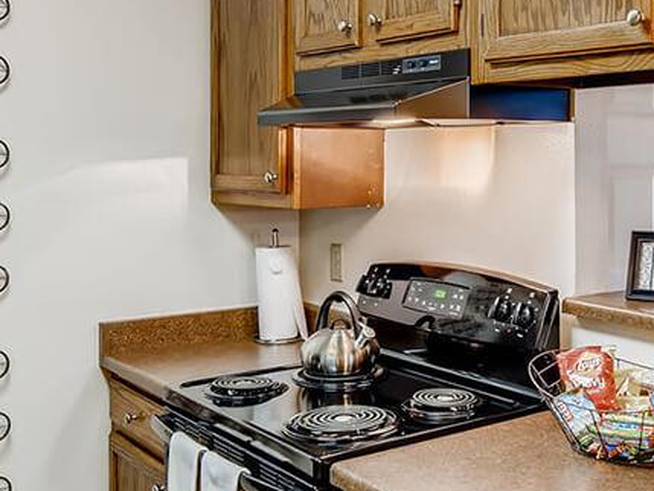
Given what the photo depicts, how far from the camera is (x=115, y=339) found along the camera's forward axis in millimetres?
3043

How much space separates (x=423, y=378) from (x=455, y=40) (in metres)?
0.88

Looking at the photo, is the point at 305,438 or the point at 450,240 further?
the point at 450,240

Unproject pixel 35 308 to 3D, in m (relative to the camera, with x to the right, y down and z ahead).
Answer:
(-0.81, 0.17, 2.94)

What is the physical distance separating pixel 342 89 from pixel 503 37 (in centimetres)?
60

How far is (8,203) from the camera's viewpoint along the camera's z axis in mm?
2875

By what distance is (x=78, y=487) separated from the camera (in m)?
3.05

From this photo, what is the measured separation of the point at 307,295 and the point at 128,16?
105 centimetres

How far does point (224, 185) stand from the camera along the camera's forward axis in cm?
306

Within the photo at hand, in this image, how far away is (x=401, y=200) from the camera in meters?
2.75

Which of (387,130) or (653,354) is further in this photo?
(387,130)

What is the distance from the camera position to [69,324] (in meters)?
2.99

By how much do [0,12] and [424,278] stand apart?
4.59 ft

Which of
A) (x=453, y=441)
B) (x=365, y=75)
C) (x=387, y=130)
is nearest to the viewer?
(x=453, y=441)

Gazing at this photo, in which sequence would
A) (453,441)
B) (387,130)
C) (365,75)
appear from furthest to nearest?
(387,130), (365,75), (453,441)

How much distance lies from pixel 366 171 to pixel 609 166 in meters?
0.85

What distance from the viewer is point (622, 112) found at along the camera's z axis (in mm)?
2154

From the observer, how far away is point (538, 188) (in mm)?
2223

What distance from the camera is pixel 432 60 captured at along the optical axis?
6.70 feet

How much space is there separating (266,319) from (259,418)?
930 mm

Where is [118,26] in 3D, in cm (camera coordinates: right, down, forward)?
(-62, -67, 299)

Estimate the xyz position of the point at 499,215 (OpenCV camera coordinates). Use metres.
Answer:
(0.44, -0.08, 2.36)
